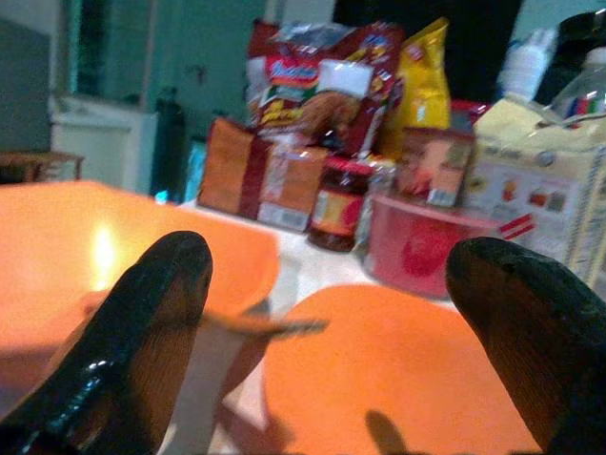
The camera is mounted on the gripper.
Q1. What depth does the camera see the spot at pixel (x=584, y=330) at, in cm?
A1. 6.1 centimeters

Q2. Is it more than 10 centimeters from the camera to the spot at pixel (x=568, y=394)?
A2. No

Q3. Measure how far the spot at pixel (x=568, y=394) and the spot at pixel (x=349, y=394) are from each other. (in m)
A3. 0.141 meters

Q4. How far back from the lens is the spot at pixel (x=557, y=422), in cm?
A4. 6.7 centimeters

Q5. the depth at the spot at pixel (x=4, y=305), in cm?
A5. 20.0 centimeters

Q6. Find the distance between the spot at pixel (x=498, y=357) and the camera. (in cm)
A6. 8.4 centimeters

